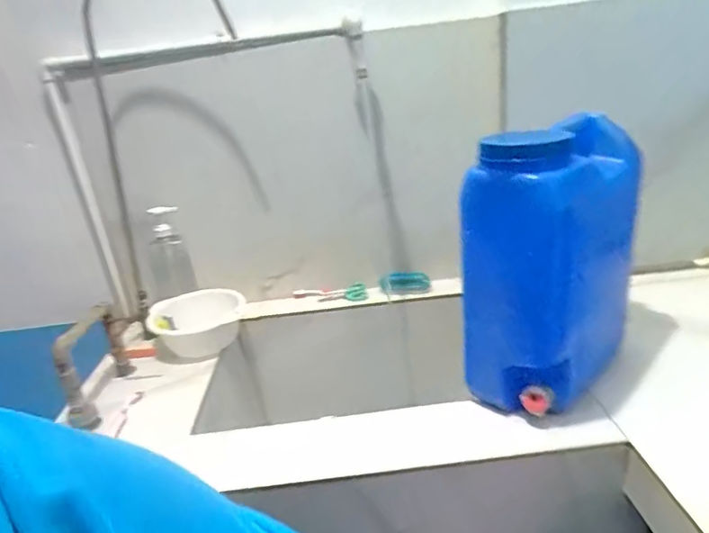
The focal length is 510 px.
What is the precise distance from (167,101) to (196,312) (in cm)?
46.7

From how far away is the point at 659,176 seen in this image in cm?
122.6

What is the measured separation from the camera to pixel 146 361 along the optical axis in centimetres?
100.1

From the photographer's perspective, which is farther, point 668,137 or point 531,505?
point 668,137

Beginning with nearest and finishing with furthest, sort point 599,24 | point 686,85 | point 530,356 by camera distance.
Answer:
point 530,356 → point 599,24 → point 686,85

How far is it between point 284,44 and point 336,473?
865mm

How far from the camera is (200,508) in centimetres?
19.4

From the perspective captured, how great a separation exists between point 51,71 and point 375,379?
39.26 inches

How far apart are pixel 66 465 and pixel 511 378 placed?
0.692 m

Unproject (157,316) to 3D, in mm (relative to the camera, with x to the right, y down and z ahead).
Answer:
(-419, 106, 1075)

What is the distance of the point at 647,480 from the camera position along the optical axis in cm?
73.4

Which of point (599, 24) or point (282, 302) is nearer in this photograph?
point (599, 24)

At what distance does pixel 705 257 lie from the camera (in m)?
1.175

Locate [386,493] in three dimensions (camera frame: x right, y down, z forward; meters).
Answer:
(0.045, 0.323, 0.721)

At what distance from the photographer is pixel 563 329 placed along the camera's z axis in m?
0.715

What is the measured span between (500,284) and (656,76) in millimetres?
723

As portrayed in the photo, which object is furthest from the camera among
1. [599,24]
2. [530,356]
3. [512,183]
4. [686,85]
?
[686,85]

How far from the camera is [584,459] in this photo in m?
0.721

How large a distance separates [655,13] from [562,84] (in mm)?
210

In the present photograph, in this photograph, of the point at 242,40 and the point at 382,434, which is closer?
the point at 382,434

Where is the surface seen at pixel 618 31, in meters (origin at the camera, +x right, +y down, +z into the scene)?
(0.537, -0.477, 1.032)

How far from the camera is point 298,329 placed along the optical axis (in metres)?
1.203

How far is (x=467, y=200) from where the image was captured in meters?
0.701
